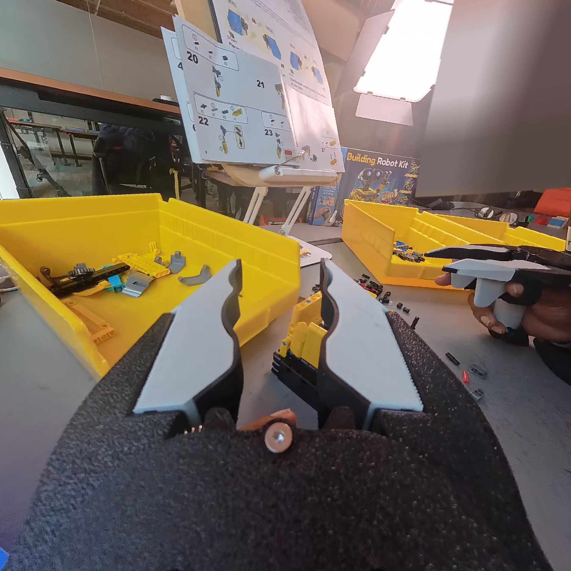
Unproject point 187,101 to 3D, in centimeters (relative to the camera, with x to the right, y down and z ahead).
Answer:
(-10.4, -19.5, 25.4)

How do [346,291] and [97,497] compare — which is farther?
[346,291]

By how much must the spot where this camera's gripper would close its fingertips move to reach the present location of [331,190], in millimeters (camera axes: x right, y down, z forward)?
(136, -269, 559)

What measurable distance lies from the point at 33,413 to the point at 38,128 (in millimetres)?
5330

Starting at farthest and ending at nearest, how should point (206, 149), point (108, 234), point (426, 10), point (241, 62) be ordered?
1. point (426, 10)
2. point (108, 234)
3. point (241, 62)
4. point (206, 149)

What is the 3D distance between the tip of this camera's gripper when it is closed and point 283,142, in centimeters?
27.2

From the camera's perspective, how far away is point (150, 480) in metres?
0.045

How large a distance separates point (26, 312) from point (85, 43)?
3738mm

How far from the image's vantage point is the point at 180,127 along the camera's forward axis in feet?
4.917

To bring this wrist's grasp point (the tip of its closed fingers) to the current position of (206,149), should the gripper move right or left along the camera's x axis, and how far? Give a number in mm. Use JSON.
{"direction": "left", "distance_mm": 89}

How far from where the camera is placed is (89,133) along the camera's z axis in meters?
3.730

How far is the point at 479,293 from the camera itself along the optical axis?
28.3cm

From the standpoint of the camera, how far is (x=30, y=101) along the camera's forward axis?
108.1 centimetres

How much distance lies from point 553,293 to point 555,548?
0.795 feet

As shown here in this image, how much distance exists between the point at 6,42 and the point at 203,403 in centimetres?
392.6

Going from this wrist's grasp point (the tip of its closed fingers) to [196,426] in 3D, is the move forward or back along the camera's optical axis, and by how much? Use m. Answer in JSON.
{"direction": "back", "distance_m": 0.087}

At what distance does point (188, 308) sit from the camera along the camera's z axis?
95 millimetres

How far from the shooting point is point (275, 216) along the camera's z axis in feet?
7.128

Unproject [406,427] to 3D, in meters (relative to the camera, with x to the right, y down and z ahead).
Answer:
(0.029, 0.034, 0.058)

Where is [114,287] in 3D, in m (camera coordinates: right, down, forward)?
(-0.214, 0.003, 0.300)

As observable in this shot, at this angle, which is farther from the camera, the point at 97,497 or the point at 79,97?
the point at 79,97

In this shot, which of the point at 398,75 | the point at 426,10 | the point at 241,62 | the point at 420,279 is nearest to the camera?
the point at 241,62

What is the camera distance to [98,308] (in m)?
0.280

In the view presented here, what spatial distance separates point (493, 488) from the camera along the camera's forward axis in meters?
0.048

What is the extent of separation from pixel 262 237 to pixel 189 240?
145mm

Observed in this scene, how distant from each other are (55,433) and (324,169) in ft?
1.635

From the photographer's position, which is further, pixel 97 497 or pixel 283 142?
pixel 283 142
